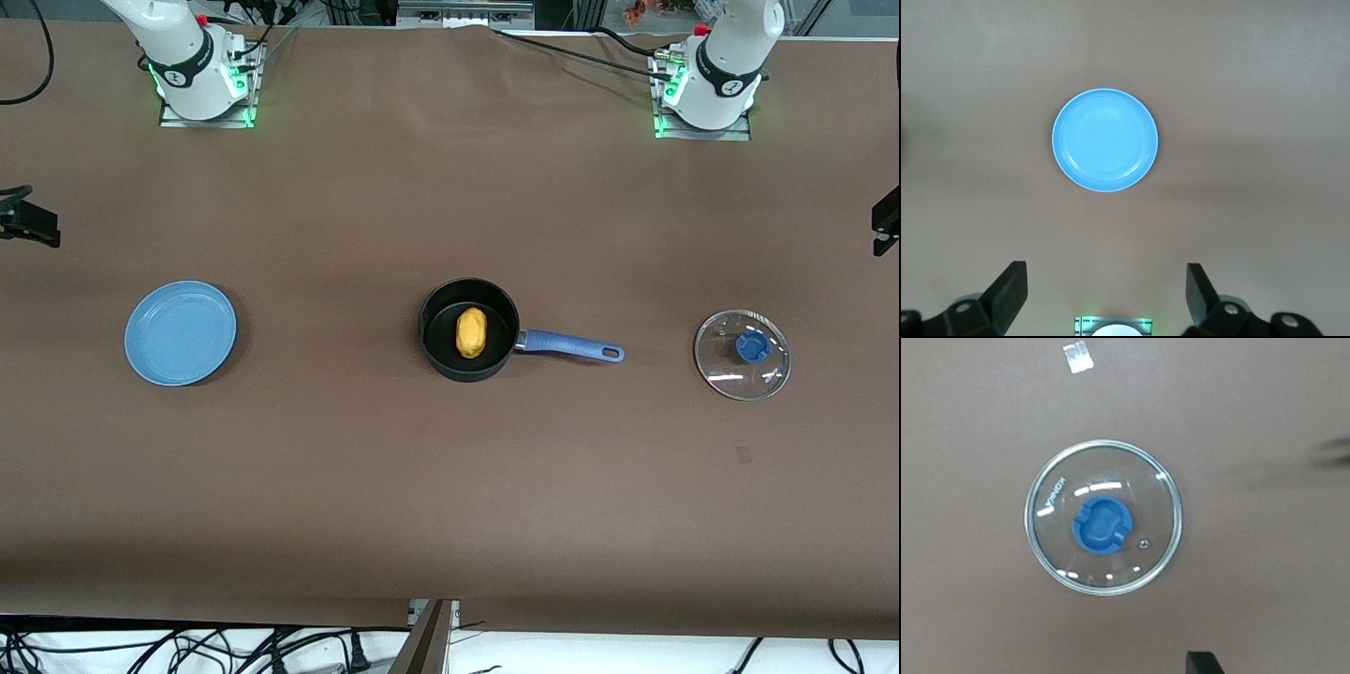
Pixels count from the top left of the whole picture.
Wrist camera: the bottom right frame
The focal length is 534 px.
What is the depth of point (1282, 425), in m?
0.56
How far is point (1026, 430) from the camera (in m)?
0.59
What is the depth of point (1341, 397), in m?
0.56
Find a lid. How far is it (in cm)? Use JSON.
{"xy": [1103, 519], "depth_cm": 55.5}
